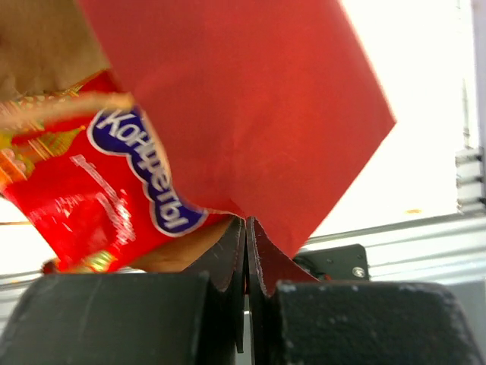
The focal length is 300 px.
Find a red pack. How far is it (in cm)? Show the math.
Position in the image: (86, 178)
Edges: (37, 229), (153, 144)
Size in the image = √((153 − 37)² + (229 − 144)²) = 144 px
Physical size ≈ 8.7 cm
Depth = focal length × physical size / size in the image = 300 × 8.7 / 144 = 18.1 cm
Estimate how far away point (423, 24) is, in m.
0.366
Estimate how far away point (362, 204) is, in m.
0.401
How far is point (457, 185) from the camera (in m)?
0.405
